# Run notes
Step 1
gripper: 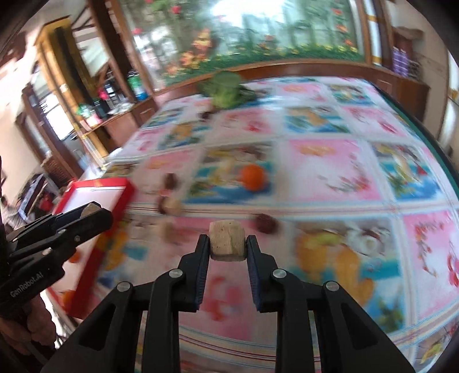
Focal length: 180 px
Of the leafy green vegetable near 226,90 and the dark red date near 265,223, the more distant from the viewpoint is the leafy green vegetable.
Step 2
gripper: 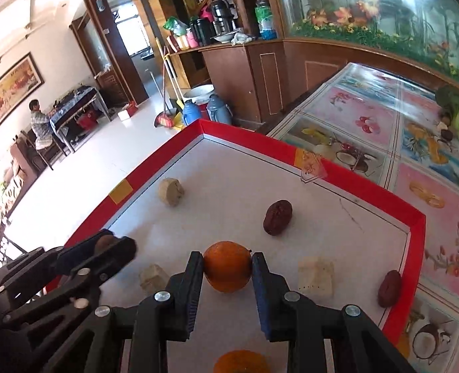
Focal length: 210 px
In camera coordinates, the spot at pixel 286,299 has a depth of 7.1 centimeters.
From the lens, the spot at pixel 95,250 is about 12.4 centimeters away.
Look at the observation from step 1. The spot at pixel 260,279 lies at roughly 7.6 centimeters from the camera.
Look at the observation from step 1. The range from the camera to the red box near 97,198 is 30.6 centimeters.
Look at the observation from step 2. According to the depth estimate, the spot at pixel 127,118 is 267.7 centimeters from the camera.
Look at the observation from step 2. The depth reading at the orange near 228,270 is 11.0 centimeters.
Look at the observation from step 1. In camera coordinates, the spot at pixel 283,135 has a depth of 27.8 centimeters.
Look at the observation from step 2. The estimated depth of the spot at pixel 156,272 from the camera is 12.4 centimeters.
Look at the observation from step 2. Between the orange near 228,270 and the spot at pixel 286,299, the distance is 4.6 centimeters.
